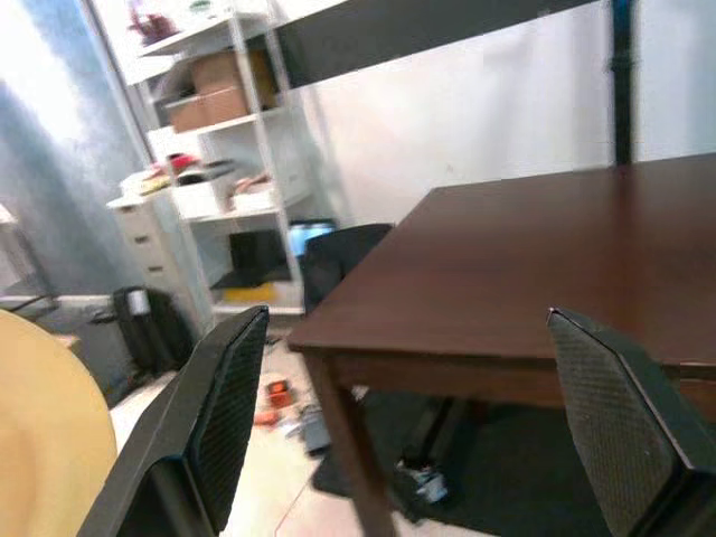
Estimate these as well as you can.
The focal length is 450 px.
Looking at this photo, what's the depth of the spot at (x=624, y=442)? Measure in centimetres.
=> 7.8
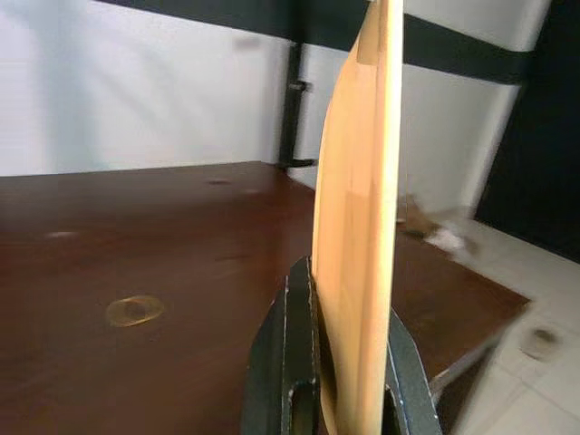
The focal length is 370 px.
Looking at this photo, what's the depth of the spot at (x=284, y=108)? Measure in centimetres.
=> 114.0
